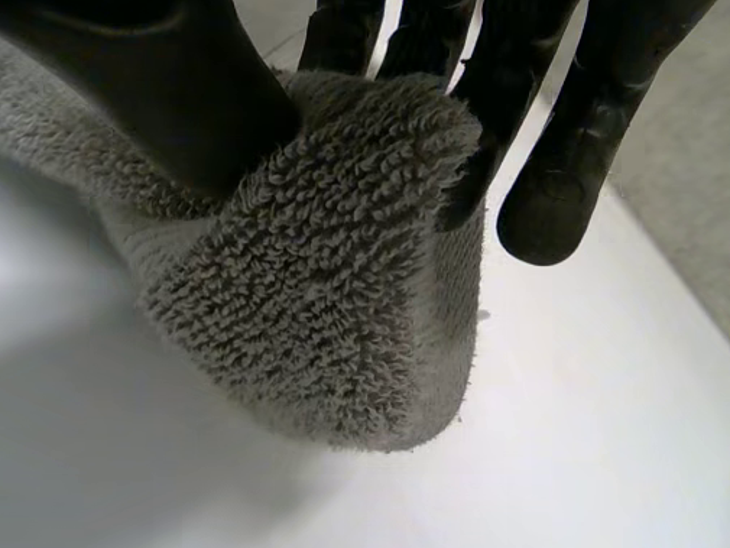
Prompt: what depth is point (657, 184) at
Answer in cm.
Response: Roughly 62 cm.

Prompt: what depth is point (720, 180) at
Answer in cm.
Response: Roughly 59 cm.

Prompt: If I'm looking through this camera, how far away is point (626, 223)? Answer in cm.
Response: Roughly 62 cm.

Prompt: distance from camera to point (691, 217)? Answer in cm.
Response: Roughly 61 cm.

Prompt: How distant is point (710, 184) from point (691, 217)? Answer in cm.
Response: Roughly 4 cm.

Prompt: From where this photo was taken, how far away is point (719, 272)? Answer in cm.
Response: Roughly 61 cm.

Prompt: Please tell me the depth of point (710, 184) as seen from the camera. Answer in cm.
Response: Roughly 59 cm.

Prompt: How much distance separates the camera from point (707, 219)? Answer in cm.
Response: Roughly 60 cm.

